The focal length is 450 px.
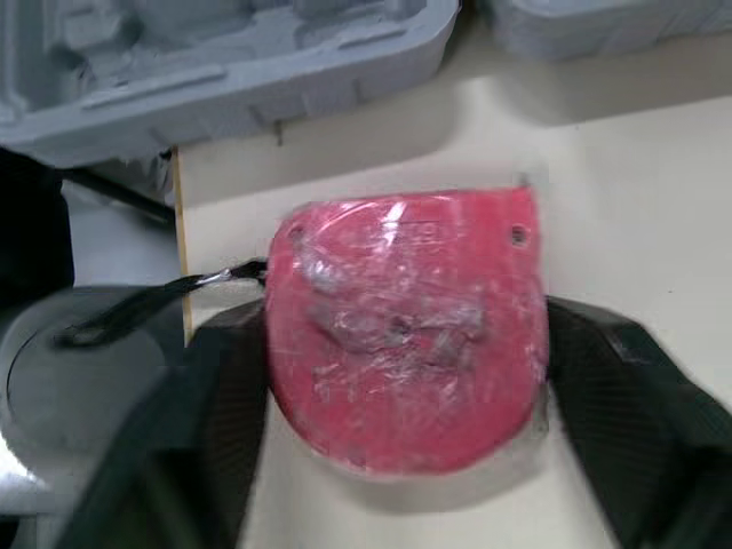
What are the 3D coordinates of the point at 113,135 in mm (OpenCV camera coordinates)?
(-61, -34, 105)

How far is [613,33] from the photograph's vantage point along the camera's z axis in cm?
10.3

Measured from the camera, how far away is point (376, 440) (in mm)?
82

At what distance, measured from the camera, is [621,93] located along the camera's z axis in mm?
110

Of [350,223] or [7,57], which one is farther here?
[7,57]

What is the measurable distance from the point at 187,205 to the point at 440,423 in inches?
3.20

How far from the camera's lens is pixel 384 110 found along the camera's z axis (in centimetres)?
11.4

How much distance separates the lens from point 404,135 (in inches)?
4.42

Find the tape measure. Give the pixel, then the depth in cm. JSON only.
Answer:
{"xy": [403, 326], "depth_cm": 8.4}

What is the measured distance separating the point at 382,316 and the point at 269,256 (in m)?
0.027

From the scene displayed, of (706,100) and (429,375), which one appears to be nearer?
(429,375)

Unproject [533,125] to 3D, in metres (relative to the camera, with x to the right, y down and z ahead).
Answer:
(0.041, -0.038, 0.111)

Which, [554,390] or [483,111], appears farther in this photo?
[483,111]

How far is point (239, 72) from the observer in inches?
3.91

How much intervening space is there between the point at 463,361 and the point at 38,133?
10.7 centimetres

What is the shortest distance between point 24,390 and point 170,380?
6.56 inches

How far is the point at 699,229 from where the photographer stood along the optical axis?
0.103 m

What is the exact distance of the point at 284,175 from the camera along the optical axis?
0.113 meters
